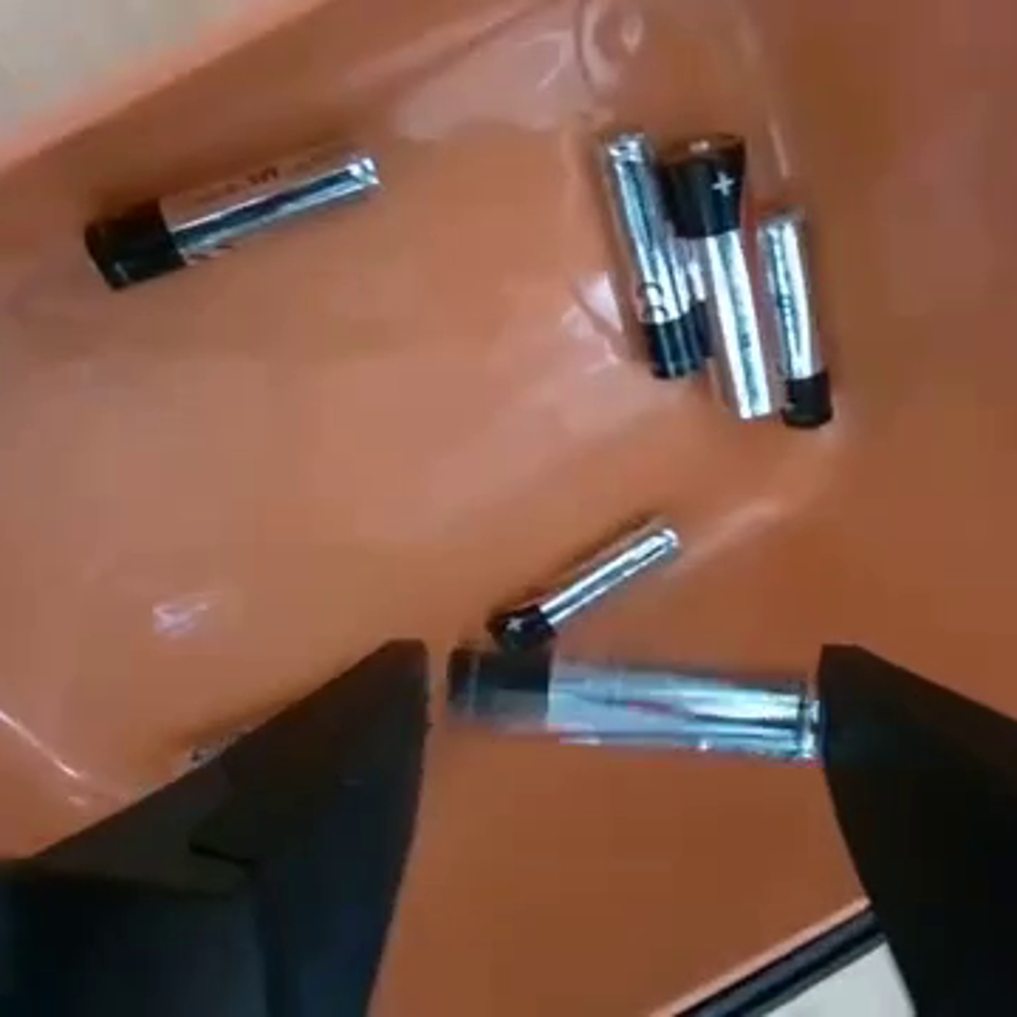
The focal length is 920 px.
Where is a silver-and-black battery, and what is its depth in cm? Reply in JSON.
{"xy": [702, 168], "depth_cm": 14.6}
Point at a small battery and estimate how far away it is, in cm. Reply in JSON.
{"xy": [176, 230], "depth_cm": 13.4}
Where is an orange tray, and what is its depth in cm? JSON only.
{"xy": [43, 509], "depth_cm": 15.1}
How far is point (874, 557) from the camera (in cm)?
16.9
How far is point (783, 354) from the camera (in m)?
0.17
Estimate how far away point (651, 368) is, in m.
0.17
